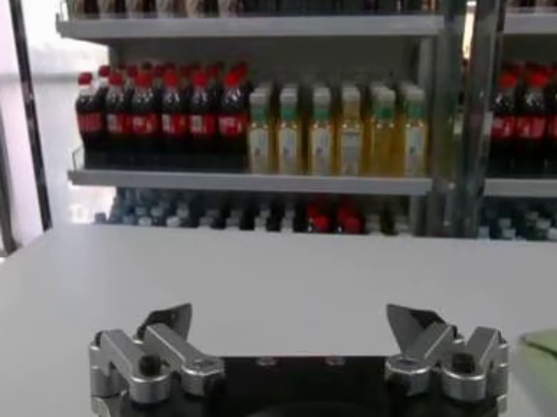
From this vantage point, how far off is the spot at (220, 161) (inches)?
45.4in
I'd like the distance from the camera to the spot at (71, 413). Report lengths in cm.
32.3cm
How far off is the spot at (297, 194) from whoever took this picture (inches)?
53.2in
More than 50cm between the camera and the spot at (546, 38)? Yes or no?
Yes
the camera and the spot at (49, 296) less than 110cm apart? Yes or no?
Yes
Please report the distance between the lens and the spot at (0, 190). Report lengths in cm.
189.9cm
